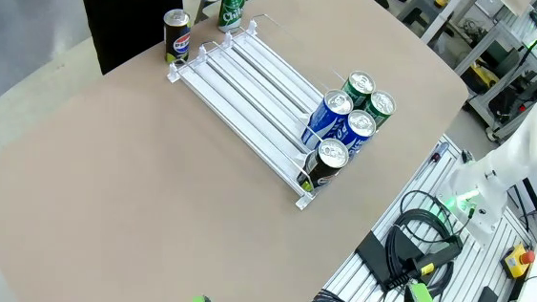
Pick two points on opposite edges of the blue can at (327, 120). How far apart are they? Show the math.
Physical size ≈ 4.9 cm
Opposite edges: (314, 111), (338, 127)
Apparent size = sqrt((338 - 314)^2 + (127 - 111)^2) = 29 px
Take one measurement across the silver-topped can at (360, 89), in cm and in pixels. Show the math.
Physical size ≈ 4.7 cm
Opposite edges: (347, 80), (369, 96)
Apparent size = sqrt((369 - 347)^2 + (96 - 80)^2) = 27 px
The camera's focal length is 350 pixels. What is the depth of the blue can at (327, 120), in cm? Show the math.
Depth = focal length * physical size / apparent size = 350 * 4.9 / 29 = 59.1 cm
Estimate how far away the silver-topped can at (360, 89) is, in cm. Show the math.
Depth = focal length * physical size / apparent size = 350 * 4.7 / 27 = 60.9 cm
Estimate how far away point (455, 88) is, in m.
0.898
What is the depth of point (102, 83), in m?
0.606
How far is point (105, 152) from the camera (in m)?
0.563
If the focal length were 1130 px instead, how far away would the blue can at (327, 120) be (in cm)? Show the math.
Depth = focal length * physical size / apparent size = 1130 * 4.9 / 29 = 190.9 cm
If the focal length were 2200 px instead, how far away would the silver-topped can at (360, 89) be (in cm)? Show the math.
Depth = focal length * physical size / apparent size = 2200 * 4.7 / 27 = 383.0 cm
